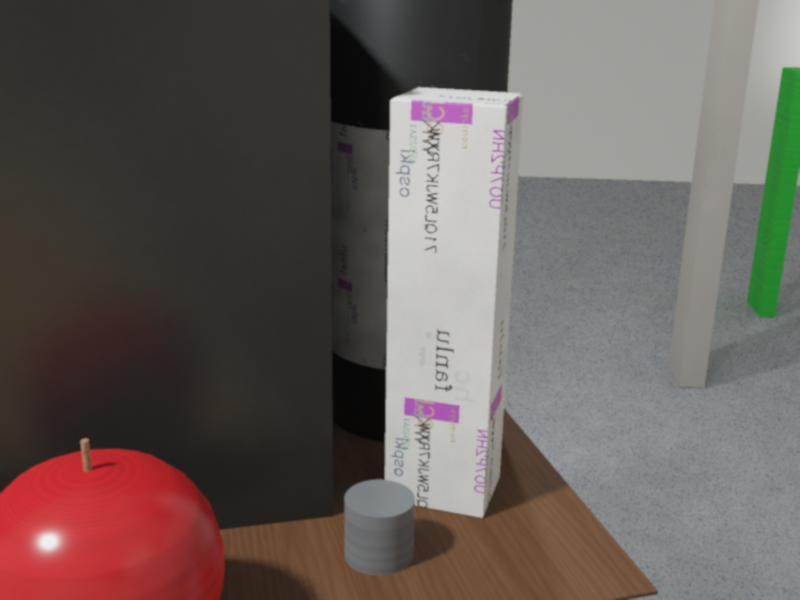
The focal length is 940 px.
Query: For the cylinder at pixel (379, 527) and point (581, 354), which is farther from the camera? Answer in a sentence.
Result: From the camera's viewpoint, the farther of the cylinder at pixel (379, 527) and point (581, 354) is point (581, 354).
Query: Range to point (67, 385)? Answer in a sentence.
Result: The z-distance from the camera to point (67, 385) is 35.9cm.
Query: Need the closer of the box at pixel (450, 291) and point (94, 10) to the camera. Answer in a sentence.
Result: Of point (94, 10) and the box at pixel (450, 291), the one nearer the lens is point (94, 10).
Query: Is point (758, 261) nearer to the camera than point (144, 195), or the other way round? Answer in a sentence.
Result: Depth-wise, of point (144, 195) and point (758, 261), the nearer is point (144, 195).
